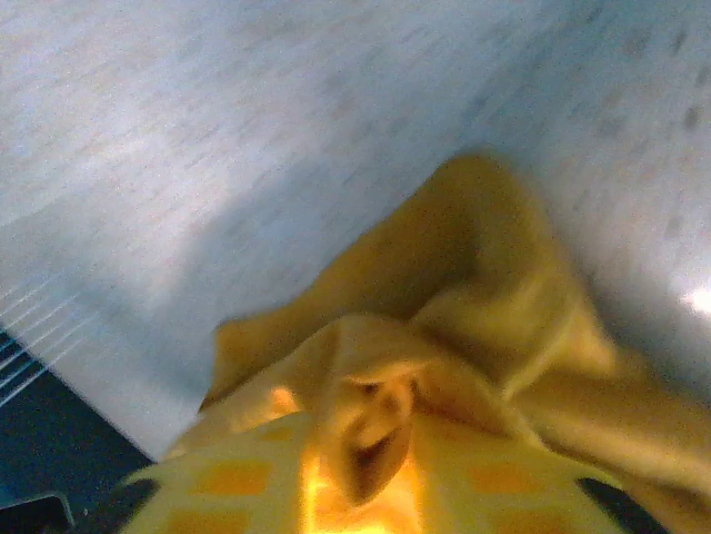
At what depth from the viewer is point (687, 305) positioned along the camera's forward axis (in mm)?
84

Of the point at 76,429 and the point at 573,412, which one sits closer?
the point at 573,412

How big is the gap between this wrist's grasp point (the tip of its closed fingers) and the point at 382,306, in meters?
0.035

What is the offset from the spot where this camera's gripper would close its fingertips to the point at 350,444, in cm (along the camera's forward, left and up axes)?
(-0.6, 0.3, 0.0)

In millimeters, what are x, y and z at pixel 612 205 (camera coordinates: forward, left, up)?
(80, -47, 12)

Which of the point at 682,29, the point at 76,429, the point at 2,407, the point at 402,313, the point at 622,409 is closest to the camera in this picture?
the point at 682,29

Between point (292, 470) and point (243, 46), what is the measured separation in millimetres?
89

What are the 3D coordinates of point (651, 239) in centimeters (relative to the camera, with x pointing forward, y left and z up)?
(8.0, -5.5, 0.6)

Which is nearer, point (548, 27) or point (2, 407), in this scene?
point (548, 27)

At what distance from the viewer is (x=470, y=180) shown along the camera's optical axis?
8.8 centimetres

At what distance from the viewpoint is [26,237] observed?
0.870 feet

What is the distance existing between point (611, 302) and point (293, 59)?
0.282 ft

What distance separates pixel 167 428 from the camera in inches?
15.98

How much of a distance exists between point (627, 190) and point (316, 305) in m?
0.094

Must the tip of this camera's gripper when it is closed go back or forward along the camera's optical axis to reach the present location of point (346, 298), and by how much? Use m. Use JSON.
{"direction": "forward", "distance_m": 0.035}

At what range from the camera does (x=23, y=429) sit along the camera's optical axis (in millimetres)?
565

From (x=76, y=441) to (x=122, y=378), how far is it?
0.328 m

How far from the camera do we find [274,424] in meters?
0.084

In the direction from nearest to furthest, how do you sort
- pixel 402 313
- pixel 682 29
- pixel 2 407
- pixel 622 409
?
pixel 682 29, pixel 622 409, pixel 402 313, pixel 2 407

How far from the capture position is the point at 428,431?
0.260 ft

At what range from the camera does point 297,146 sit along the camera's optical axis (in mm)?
109

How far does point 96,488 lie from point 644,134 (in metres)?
0.743

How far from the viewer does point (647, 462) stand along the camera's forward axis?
8.9 centimetres

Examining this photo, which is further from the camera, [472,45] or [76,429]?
[76,429]

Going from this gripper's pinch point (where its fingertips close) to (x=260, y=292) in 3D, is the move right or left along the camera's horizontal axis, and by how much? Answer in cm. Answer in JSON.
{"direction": "left", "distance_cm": 3.7}

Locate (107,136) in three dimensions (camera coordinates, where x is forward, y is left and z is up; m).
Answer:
(0.150, 0.087, 0.047)

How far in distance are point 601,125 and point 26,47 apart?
6.77 inches
